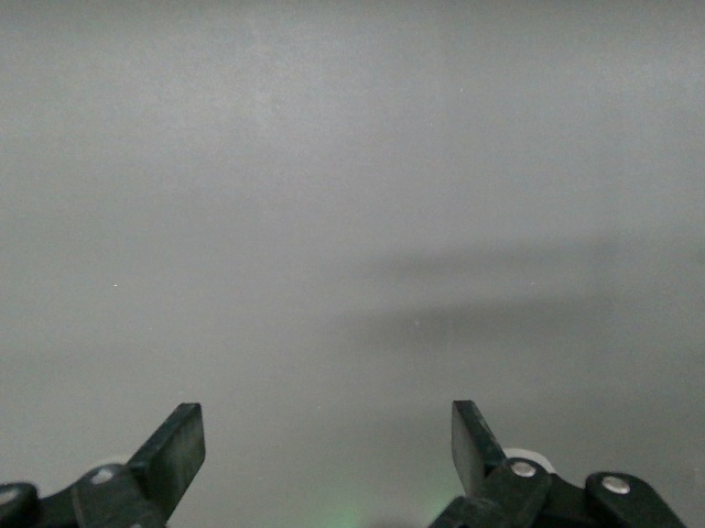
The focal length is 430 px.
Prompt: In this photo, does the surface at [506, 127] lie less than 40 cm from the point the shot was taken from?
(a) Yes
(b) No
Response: (b)

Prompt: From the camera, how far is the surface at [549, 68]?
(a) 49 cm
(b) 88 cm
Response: (a)

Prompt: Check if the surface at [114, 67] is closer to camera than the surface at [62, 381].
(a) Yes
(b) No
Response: (a)

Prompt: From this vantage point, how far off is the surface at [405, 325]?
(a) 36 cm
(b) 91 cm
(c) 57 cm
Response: (c)

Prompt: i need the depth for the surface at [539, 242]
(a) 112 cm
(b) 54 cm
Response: (b)

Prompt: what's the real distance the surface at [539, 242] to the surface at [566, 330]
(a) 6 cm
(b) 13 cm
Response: (b)

